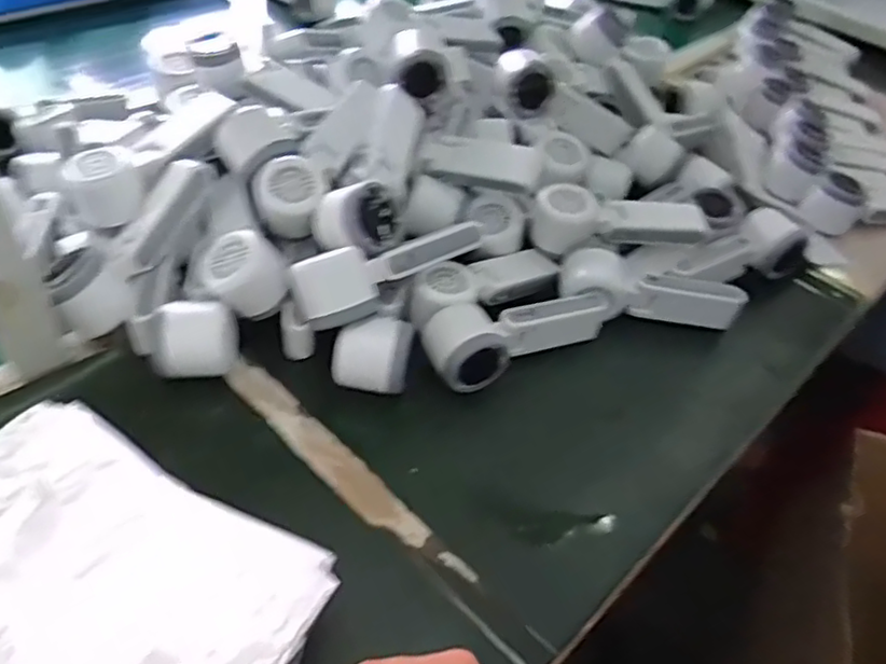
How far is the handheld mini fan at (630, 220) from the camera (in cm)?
68.0
